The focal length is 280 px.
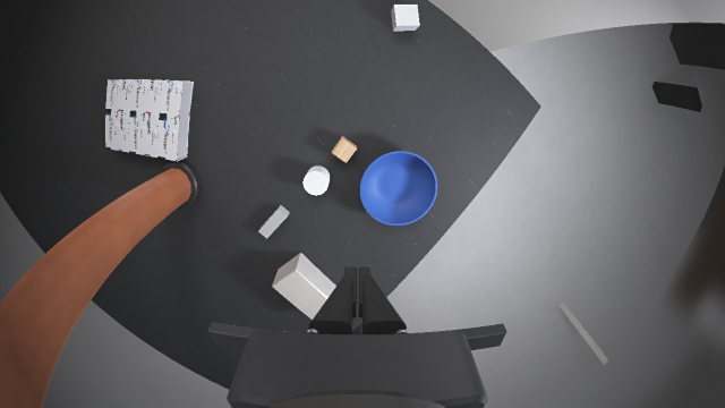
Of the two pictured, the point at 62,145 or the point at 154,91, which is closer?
the point at 154,91

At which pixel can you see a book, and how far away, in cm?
(148,117), 35.0 cm

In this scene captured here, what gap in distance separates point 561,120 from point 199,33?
172.4 centimetres

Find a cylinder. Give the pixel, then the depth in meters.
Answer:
[316,180], 0.406 meters

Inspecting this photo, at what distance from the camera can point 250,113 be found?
1.295 feet

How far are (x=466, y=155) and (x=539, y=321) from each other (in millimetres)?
2270

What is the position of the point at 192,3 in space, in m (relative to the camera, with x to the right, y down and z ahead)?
(-0.286, -0.336, 0.313)

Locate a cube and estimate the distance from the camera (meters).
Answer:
[343,150], 0.397 meters

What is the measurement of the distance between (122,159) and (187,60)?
24.9 centimetres

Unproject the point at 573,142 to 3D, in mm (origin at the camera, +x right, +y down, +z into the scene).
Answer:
(1302, -381, 1320)

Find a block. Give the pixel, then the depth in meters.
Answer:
(274,221), 0.445 meters

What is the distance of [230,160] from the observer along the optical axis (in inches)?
16.56

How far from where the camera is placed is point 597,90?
1.190 meters

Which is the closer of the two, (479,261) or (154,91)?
(154,91)

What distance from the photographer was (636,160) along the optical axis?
1368 mm

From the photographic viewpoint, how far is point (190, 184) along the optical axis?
16.20 inches

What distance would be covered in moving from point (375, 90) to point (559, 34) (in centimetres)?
49.5

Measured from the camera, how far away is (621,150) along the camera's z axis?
4.392 ft

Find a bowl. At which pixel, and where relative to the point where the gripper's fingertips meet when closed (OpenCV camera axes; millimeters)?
(399, 188), offset (63, -64, 298)

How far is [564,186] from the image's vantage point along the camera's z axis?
1427 mm

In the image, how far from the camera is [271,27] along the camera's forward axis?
1.133ft

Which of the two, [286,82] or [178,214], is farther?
[178,214]
